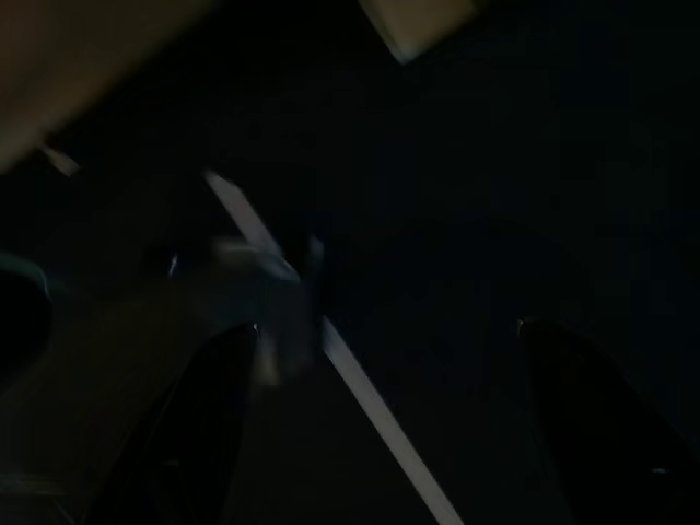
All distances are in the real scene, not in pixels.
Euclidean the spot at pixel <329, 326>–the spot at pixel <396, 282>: 101 millimetres
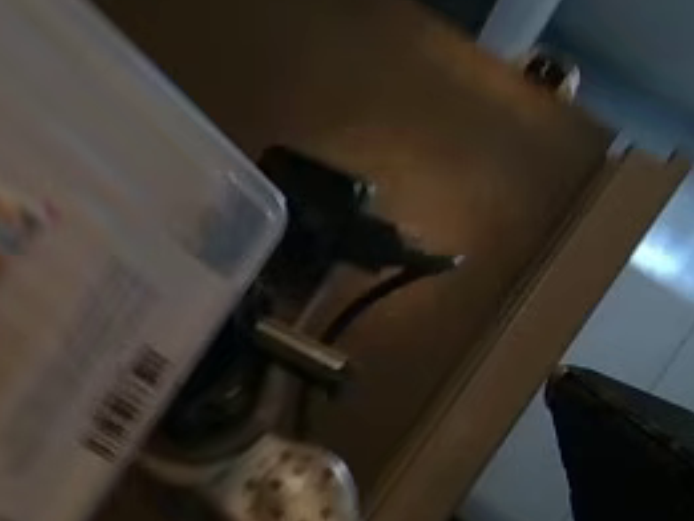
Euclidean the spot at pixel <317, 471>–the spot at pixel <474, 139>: 454 millimetres
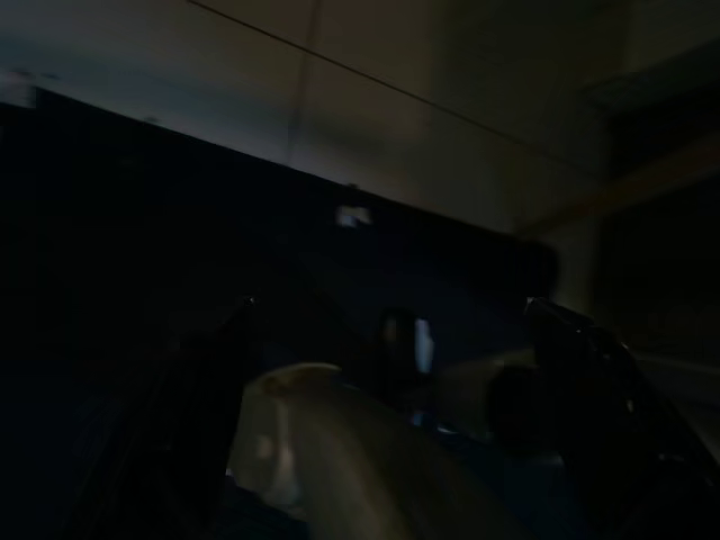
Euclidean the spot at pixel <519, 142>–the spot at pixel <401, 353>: 450 millimetres
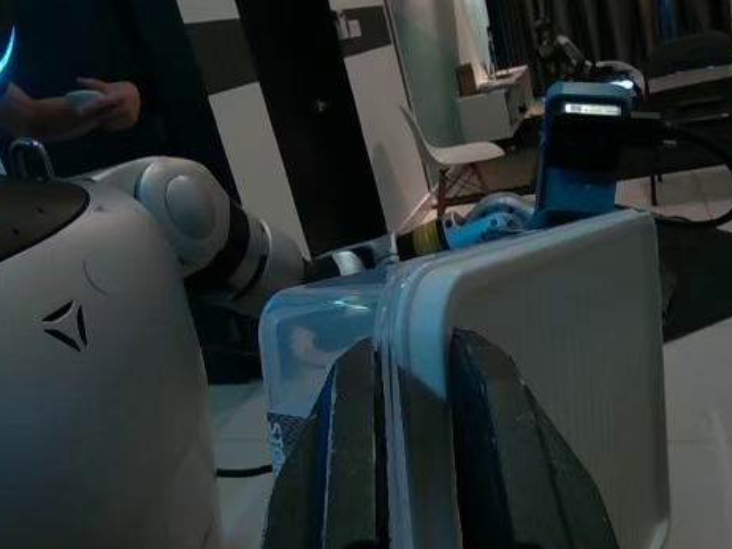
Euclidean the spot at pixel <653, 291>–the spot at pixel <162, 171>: 265 millimetres
